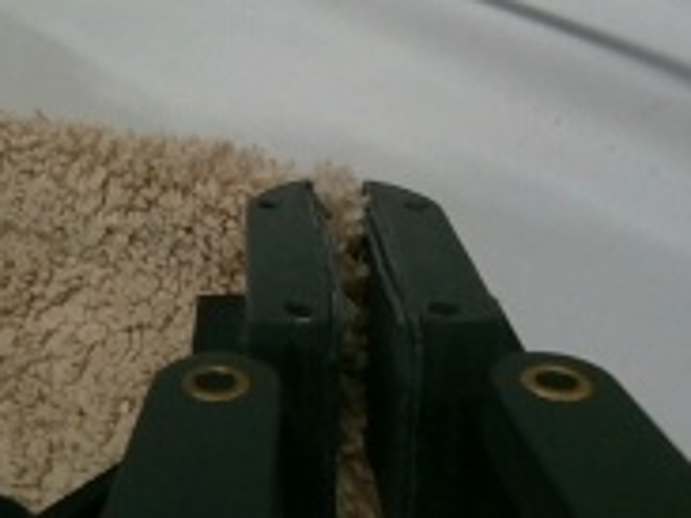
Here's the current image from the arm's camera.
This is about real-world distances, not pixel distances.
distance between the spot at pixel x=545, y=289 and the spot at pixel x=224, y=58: 8.6 cm
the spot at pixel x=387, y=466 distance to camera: 8.6 cm
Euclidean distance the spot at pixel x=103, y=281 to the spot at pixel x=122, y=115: 5.9 cm
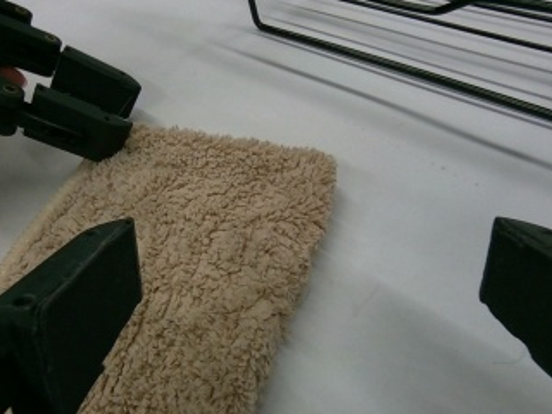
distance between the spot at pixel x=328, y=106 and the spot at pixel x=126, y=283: 14.6 cm
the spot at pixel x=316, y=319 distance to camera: 13.7 cm
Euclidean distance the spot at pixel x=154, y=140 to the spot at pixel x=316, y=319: 11.4 cm
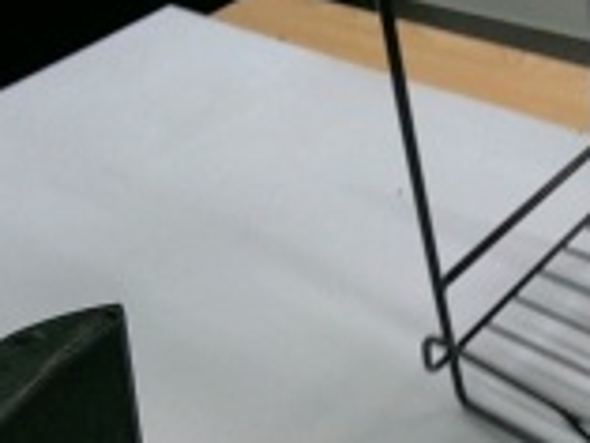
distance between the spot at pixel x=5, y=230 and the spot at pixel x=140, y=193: 7.8 cm
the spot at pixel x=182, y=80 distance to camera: 61.5 cm
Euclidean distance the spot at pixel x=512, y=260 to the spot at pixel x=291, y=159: 16.6 cm
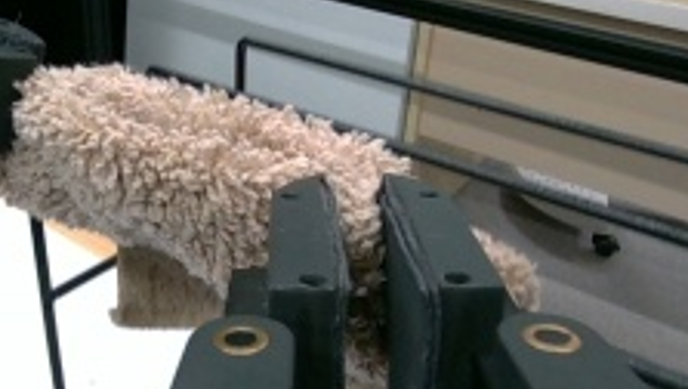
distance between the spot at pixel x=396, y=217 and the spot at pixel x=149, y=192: 5.7 cm
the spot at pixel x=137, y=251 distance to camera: 14.7 cm
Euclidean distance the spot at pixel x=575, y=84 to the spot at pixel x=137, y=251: 133.2 cm
